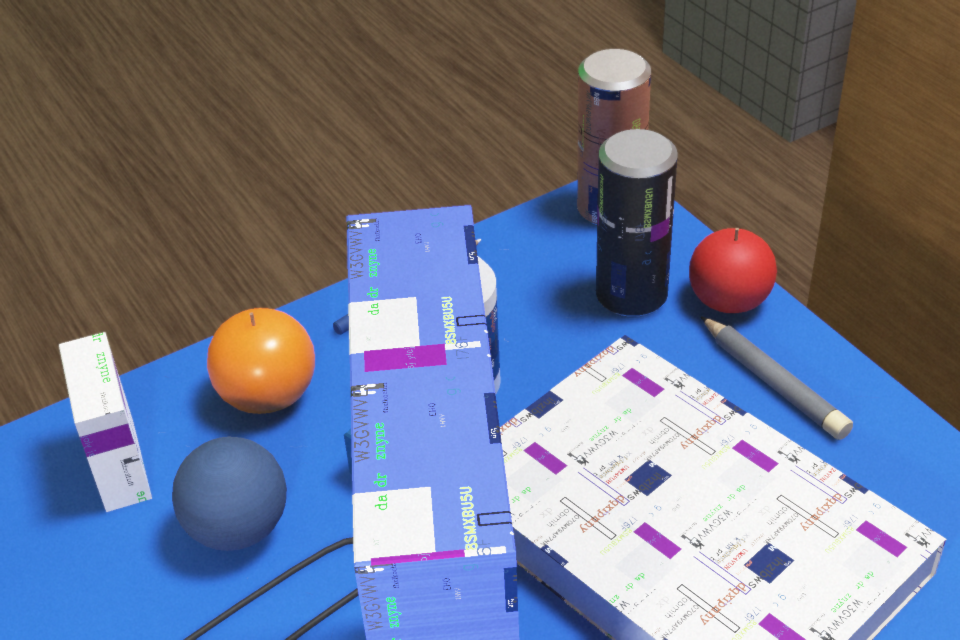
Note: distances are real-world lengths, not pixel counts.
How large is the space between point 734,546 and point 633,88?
1.159ft

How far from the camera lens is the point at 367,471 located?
1.658 ft

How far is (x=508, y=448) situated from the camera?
86.6 cm

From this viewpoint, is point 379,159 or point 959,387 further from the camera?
point 379,159

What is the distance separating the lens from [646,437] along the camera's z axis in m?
0.868

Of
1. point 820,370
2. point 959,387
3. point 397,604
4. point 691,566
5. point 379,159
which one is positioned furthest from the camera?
point 379,159

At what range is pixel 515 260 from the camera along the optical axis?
1.052m

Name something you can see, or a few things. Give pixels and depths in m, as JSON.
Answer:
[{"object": "marker", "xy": [780, 380], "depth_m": 0.928}, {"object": "book", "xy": [698, 515], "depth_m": 0.820}]

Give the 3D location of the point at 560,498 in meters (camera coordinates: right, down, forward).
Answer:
(0.049, 0.108, 0.834)

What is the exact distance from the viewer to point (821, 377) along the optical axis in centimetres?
94.7

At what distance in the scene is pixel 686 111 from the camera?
2.491 m

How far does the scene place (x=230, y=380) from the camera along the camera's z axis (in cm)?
90.4

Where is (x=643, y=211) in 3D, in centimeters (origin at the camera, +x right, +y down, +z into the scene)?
(11.1, -7.3, 92.8)

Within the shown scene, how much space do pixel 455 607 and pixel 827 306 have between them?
39.47 inches

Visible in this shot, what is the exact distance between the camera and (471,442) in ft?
1.686

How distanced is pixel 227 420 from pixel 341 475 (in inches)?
3.84

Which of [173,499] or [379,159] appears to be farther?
[379,159]

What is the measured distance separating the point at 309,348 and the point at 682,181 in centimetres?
151.0
